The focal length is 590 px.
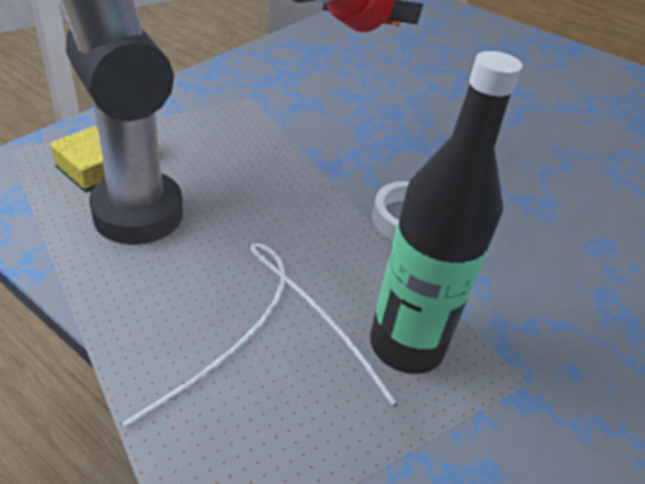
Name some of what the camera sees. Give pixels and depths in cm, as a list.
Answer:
- bottle [444, 227]: 44.5 cm

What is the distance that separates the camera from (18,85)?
2.207 metres

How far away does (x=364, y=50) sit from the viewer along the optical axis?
1.074 metres

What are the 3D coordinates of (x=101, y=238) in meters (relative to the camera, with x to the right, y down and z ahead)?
(-0.247, -0.004, 0.655)

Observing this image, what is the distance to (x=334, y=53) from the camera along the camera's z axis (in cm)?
105.2

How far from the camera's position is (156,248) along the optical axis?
65.3 cm

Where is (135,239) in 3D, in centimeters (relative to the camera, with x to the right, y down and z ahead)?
(-20.5, -0.2, 64.3)

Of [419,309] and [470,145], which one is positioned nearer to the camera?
[470,145]

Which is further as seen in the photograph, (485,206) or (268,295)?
(268,295)

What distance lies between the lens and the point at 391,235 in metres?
0.699

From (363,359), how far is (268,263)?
153 millimetres

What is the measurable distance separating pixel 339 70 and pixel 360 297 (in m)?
0.513

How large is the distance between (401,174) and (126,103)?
0.393 m

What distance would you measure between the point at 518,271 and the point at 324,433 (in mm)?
313

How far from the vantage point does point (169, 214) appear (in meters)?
0.649

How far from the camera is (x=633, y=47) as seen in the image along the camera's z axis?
2045mm

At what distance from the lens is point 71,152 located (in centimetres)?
70.4
